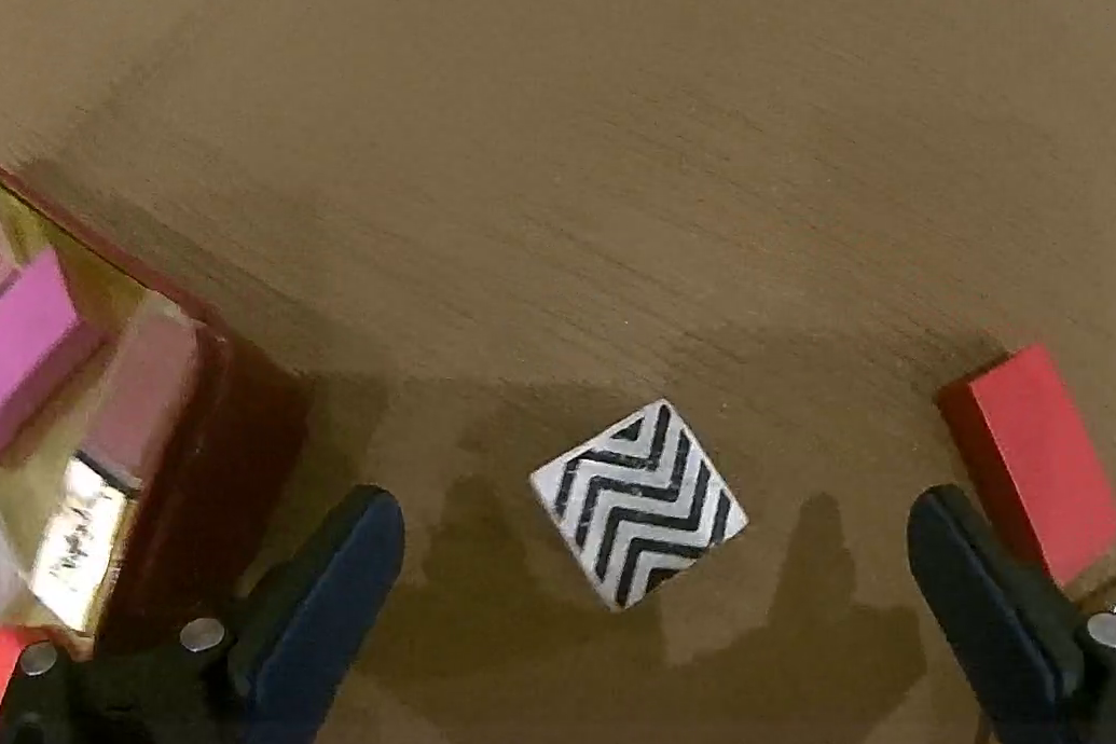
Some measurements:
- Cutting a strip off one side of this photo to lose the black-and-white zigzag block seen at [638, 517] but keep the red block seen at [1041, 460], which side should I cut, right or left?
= left
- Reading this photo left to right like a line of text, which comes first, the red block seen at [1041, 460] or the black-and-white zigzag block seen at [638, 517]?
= the black-and-white zigzag block
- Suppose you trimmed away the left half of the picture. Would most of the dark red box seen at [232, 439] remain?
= no
